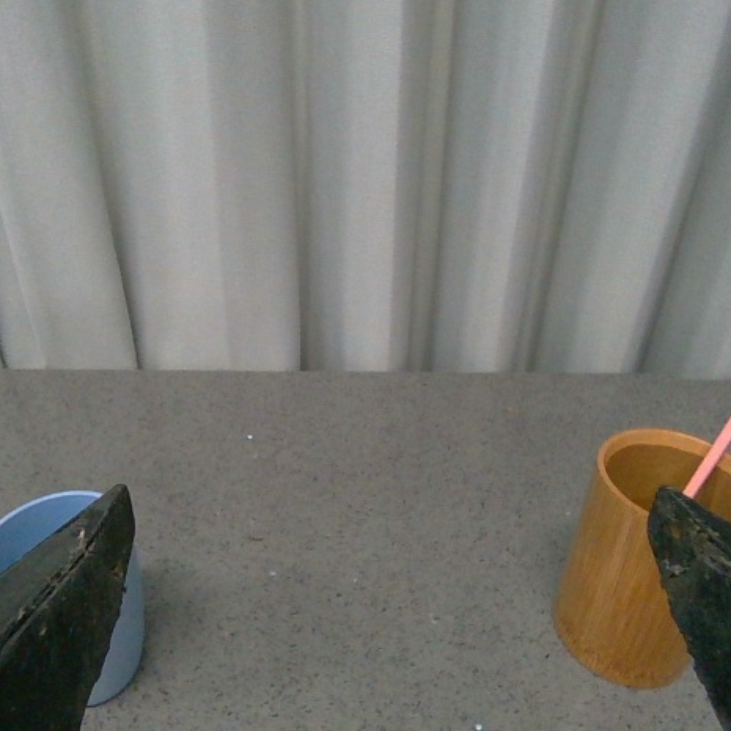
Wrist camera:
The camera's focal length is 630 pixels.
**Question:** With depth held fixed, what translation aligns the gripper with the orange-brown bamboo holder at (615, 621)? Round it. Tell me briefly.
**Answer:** Slide 6 inches right and 9 inches down.

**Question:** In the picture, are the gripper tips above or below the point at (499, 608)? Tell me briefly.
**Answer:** In the picture, the gripper tips are above the point at (499, 608).

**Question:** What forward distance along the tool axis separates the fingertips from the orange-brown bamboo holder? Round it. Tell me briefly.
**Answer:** 6 inches from the fingertips.

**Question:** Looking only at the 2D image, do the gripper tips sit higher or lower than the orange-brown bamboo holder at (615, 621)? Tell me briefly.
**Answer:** In the 2D image, the gripper tips appear higher than the orange-brown bamboo holder at (615, 621).

